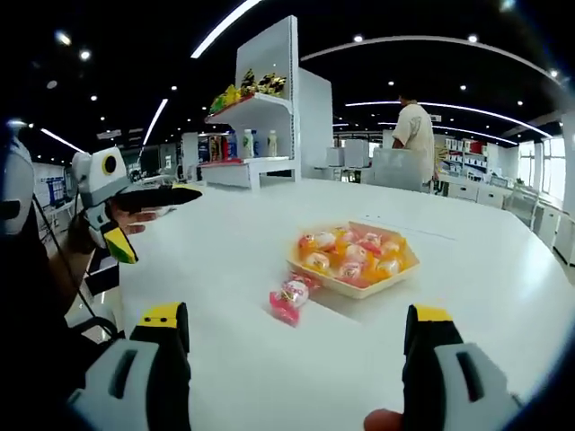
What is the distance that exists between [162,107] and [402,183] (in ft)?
17.50

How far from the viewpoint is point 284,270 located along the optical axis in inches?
11.61

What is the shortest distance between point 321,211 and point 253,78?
0.88 m

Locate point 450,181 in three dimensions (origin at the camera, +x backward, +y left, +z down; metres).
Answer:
(-1.639, -1.812, -0.408)

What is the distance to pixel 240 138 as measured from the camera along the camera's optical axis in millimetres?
1121

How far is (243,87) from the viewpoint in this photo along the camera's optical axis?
2.890 feet

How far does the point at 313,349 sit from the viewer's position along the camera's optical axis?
153 mm

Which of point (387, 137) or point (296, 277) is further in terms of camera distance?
point (387, 137)

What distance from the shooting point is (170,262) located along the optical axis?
0.30 m

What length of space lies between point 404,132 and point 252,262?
1.64 metres

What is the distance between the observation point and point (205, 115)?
4.83 meters

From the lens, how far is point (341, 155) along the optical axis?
2.59m

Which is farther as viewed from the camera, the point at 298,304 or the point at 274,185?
the point at 274,185

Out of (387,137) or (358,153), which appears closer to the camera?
(358,153)

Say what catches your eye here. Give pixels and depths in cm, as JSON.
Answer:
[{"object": "person", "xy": [415, 130], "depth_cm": 128.5}, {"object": "white table", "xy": [233, 260], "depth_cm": 32.5}, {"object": "shallow beige bowl", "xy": [347, 289], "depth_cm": 20.6}, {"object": "white display shelf", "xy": [260, 109], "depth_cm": 104.3}]

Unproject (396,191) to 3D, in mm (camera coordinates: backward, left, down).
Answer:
(-862, -515, -127)

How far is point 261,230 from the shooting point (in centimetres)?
46.0

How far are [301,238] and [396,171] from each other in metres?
1.32
